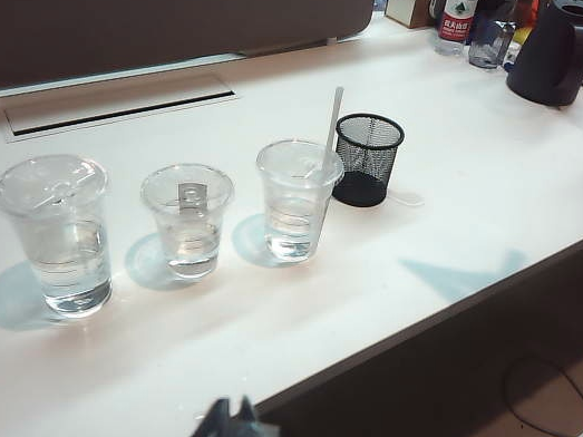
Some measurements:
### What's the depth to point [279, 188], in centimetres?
Its depth is about 53.7 centimetres.

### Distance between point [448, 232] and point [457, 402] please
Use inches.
Just about 33.5 inches.

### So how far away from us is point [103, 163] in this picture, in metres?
Roughly 0.734 metres.

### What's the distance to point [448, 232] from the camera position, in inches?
Roughly 26.7 inches from the viewpoint.

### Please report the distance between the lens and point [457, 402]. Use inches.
Close to 53.2 inches.

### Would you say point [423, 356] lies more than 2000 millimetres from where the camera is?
No

